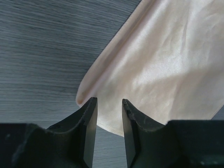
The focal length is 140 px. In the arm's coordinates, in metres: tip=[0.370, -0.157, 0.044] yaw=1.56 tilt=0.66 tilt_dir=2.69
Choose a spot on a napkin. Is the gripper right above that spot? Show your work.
Napkin: pixel (164, 63)
Where the gripper would land: (101, 92)
Offset right in the picture ≈ 0.092 m
Offset up in the picture ≈ 0.035 m
Picture right, in the arm's axes = (cos(yaw), sin(yaw)) = (cos(1.56), sin(1.56)) = (0.011, 1.000)
Picture up, in the arm's axes = (-sin(yaw), cos(yaw)) = (-1.000, 0.011)
Move = offset right · picture right + offset up · picture up = 0.092 · (0.011, 1.000) + 0.035 · (-1.000, 0.011) = (-0.034, 0.092) m
Target = tip + move = (0.370, -0.157) + (-0.034, 0.092) = (0.336, -0.065) m
Distance to move = √((-0.034)² + 0.092²) = 0.098 m
Lined up (within 0.02 m)? 0.098 ≥ 0.02, so no
